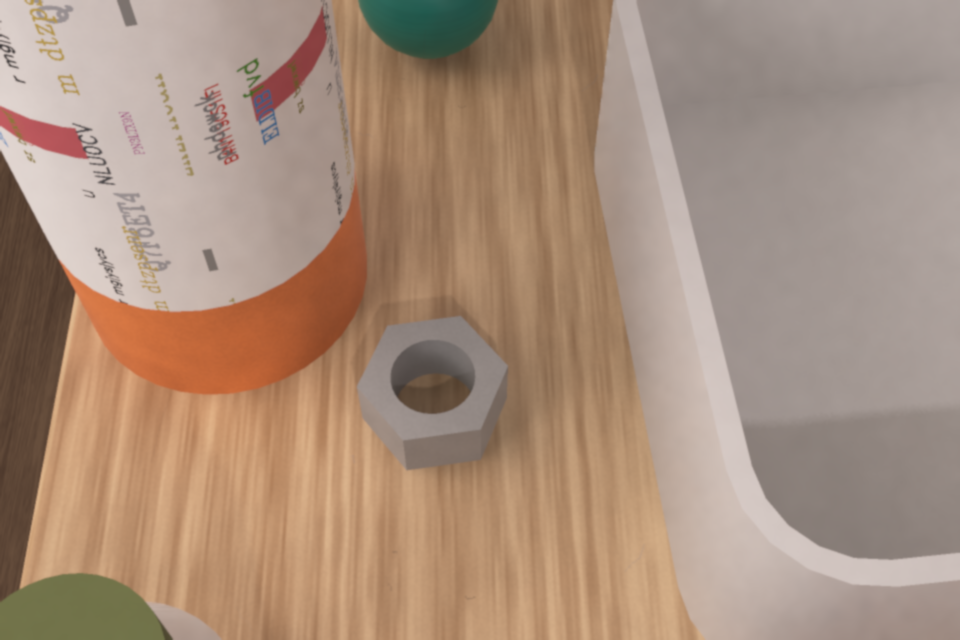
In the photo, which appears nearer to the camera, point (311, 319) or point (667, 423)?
point (667, 423)

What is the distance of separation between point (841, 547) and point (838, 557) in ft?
0.229

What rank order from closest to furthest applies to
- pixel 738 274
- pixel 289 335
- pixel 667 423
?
pixel 667 423
pixel 289 335
pixel 738 274

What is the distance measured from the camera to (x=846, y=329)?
1.029 feet

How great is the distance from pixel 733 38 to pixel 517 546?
15.4 centimetres

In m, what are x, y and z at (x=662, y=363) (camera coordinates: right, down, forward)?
(0.042, 0.010, 0.275)

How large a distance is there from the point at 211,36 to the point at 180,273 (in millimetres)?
67

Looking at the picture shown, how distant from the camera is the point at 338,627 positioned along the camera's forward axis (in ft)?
0.902

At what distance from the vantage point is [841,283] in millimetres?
321

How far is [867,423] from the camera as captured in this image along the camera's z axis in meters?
0.299

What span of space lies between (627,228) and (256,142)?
10.5 cm

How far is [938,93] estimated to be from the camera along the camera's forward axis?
0.357m

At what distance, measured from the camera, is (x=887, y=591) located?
215mm

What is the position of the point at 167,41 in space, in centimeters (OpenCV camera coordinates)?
(-5.4, -4.8, 20.5)

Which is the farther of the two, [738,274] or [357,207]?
[738,274]

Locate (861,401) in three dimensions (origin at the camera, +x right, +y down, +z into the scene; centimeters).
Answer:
(9.6, 2.1, 30.2)

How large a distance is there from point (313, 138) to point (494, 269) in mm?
88

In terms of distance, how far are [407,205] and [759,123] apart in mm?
106

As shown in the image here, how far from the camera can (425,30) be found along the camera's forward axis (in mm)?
342

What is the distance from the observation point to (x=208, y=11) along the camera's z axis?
8.07 inches

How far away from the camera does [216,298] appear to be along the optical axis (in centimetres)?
27.0

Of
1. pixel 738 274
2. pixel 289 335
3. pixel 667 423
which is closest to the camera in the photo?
pixel 667 423
